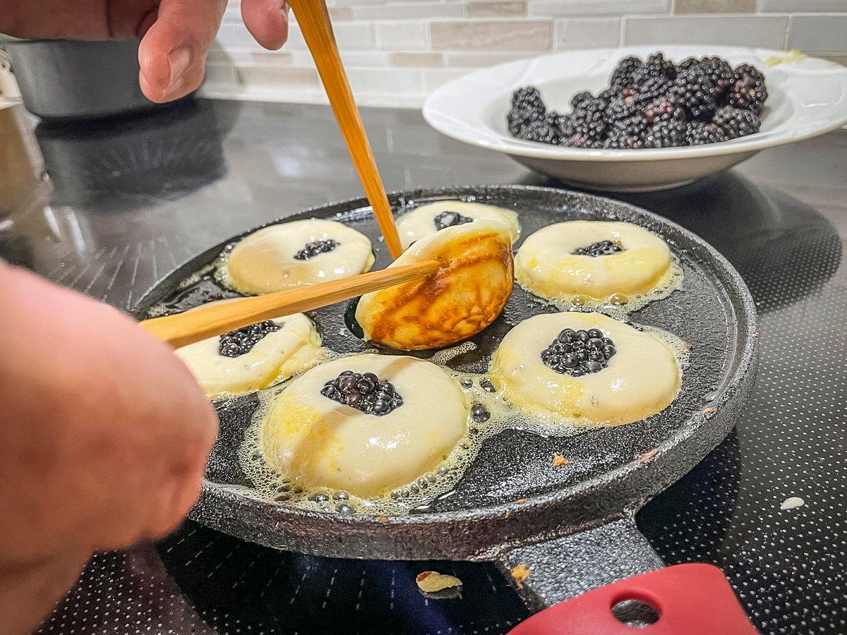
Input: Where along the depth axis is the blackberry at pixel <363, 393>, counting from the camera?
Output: Approximately 0.250 meters.
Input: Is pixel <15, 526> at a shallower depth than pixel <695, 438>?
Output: Yes
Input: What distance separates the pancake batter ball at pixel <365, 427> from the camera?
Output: Maybe 0.239 meters.
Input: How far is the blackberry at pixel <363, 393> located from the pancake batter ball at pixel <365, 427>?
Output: Roughly 0.014 meters.
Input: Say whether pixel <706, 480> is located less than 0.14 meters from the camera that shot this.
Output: No
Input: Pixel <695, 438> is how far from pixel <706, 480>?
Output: About 0.035 meters, straight-line.
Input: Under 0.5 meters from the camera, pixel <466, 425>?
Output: Yes
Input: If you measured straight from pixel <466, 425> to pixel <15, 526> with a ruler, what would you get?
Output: It's about 0.149 meters.
